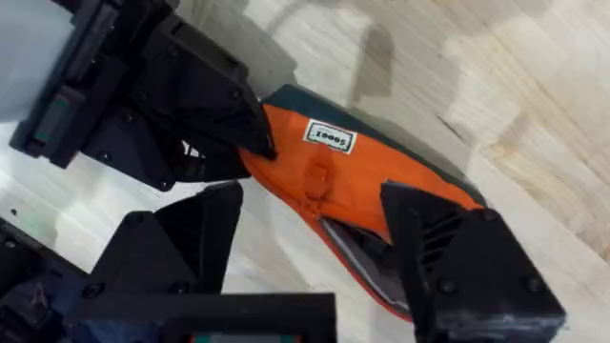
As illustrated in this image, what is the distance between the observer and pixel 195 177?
22.1 cm

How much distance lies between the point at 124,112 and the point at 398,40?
19.5 cm

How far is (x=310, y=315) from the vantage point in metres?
0.095

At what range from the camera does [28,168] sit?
13.88 inches

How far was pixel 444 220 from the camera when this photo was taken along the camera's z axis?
0.470 ft

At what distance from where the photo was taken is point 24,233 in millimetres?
387

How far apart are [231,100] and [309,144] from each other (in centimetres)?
7.5

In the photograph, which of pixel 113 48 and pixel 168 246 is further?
pixel 113 48

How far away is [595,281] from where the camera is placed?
0.319 m

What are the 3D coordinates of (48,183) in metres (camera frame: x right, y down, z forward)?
(-0.267, 0.017, 0.357)

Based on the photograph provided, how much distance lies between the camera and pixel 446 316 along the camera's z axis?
0.336 ft

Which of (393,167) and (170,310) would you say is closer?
(170,310)

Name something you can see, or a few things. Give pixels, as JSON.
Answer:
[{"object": "orange zipper cord", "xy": [315, 179]}]

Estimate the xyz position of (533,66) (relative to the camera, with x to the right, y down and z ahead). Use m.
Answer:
(0.166, -0.075, 0.258)

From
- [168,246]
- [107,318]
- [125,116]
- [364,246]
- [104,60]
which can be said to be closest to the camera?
[107,318]

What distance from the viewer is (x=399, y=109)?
28.2cm

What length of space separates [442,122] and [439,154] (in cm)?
2.8

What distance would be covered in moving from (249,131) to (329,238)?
8.4 cm
